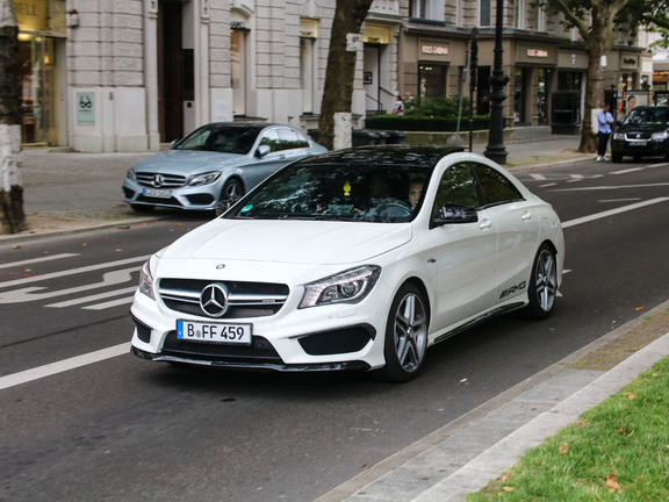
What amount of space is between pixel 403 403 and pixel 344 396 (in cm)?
39

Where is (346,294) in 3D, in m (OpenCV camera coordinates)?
(0.07, 0.27, 6.27)

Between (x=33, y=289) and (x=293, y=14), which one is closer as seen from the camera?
(x=33, y=289)

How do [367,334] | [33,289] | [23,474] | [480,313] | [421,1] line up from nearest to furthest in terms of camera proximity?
[23,474] < [367,334] < [480,313] < [33,289] < [421,1]

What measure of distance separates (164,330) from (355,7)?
57.4 feet

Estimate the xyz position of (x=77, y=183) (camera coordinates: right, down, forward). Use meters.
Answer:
(-5.68, -1.50, 22.60)

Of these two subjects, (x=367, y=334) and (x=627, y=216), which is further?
(x=627, y=216)

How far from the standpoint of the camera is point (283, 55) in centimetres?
3593

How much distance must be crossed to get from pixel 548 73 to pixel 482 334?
51.3m

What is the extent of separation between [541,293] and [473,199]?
4.72 feet

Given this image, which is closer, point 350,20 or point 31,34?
point 350,20

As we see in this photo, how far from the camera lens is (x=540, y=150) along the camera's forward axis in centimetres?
3917

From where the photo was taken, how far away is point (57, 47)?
28.7m

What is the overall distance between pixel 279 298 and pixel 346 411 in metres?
0.80

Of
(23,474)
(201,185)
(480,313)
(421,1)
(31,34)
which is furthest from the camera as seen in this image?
(421,1)

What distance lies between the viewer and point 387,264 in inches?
255

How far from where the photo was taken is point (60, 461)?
5.31m

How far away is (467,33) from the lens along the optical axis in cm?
5052

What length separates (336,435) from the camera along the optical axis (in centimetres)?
576

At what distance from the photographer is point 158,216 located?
57.4 ft

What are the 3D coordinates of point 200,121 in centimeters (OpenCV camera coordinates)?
(-420, -406, 3205)

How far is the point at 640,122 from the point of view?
34.5m

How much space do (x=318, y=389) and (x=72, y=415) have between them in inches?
62.0
